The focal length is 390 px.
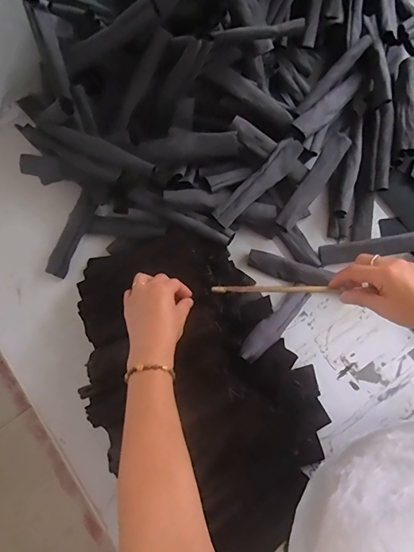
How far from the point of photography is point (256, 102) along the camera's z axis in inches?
25.09

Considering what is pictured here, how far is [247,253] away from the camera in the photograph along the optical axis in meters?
0.678

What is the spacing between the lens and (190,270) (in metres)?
0.601

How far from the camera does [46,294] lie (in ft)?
2.252

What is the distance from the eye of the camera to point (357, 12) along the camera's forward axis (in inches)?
27.06

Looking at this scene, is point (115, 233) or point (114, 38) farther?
point (115, 233)

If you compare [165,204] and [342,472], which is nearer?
[342,472]

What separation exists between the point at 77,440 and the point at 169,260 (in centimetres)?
32.3

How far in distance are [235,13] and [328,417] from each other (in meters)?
0.624

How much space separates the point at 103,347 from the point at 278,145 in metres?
0.425

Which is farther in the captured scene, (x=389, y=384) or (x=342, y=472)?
(x=389, y=384)

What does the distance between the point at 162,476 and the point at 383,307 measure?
0.309m

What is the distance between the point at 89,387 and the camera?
0.562 metres

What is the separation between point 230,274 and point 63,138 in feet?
1.117

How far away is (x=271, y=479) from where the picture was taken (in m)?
0.530

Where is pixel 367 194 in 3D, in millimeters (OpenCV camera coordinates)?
(277, -140, 659)

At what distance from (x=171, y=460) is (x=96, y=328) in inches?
11.68

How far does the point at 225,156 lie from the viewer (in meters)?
0.648

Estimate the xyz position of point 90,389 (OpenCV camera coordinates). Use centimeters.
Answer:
(-16.6, 16.2, 56.3)

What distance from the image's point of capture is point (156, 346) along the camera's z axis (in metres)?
0.475

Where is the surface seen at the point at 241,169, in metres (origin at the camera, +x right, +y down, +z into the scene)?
(0.059, -0.176, 0.645)

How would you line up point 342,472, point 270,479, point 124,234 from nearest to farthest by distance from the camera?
point 342,472, point 270,479, point 124,234

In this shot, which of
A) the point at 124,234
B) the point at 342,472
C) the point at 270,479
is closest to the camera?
the point at 342,472
